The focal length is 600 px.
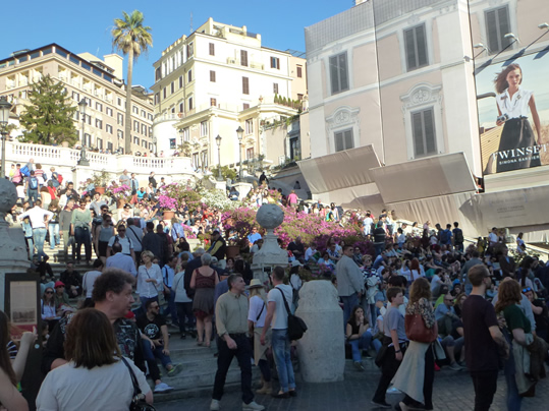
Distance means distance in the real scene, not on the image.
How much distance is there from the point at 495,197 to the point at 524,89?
499 cm

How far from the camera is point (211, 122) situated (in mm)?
57806

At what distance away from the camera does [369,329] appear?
11.3 m

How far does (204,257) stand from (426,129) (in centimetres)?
2204

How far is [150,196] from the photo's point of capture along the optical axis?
83.3ft

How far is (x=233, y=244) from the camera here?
1743 cm

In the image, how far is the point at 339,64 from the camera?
113 feet

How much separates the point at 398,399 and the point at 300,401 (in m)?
1.37

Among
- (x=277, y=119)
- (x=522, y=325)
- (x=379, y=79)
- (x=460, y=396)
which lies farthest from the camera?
(x=277, y=119)

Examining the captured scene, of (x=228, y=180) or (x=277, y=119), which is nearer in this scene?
(x=228, y=180)

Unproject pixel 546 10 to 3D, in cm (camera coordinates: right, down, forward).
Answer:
(1193, -856, 2602)

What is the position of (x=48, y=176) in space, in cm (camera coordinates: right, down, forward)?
(-1084, -139, 2887)

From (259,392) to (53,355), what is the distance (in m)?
5.34

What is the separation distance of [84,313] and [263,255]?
771 centimetres

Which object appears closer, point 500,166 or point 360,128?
point 500,166

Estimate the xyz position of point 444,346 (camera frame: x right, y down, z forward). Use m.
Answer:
(3.11, 2.58, 10.86)

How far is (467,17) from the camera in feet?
94.8

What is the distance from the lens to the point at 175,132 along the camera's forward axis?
210ft

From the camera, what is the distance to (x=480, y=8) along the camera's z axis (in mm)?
28235

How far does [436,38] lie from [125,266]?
2378cm

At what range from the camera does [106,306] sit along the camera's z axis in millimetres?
3846

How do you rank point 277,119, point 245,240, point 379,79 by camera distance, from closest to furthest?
point 245,240
point 379,79
point 277,119
